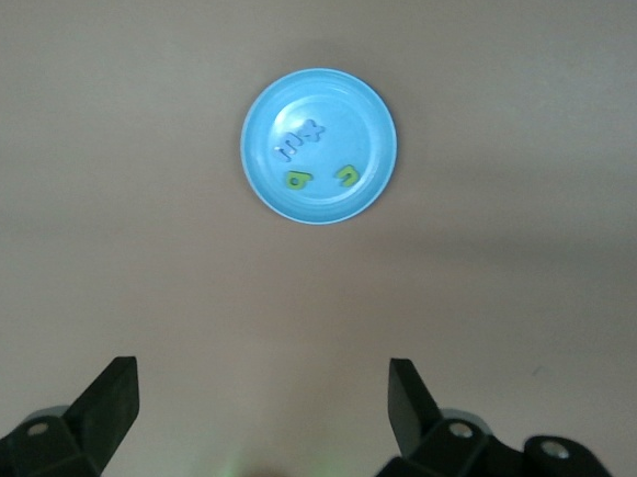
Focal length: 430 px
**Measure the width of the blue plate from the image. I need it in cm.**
20 cm

